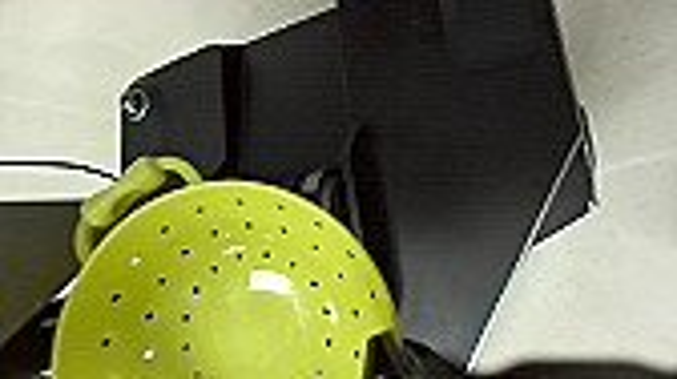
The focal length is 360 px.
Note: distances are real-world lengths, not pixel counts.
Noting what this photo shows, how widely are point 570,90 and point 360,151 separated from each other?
8.43 inches

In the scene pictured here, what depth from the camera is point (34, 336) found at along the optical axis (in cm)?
12.8

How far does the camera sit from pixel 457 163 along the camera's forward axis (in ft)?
1.245

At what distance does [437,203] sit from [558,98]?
0.153m

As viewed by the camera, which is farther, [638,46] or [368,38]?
[638,46]

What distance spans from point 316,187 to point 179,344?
0.723 ft

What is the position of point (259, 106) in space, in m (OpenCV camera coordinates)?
(-0.116, -0.124, 0.544)

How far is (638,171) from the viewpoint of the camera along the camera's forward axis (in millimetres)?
562

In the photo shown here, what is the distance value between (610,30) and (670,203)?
0.284m

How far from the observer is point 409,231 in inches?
15.24

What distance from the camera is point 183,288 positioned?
0.150 metres

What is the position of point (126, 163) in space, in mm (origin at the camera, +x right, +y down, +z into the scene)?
(-342, -43, 591)

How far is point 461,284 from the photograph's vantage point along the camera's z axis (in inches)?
14.24

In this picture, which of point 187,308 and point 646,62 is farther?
point 646,62

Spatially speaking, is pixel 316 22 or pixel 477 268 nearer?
pixel 477 268

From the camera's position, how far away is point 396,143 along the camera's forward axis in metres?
0.403

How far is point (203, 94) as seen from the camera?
1.779ft
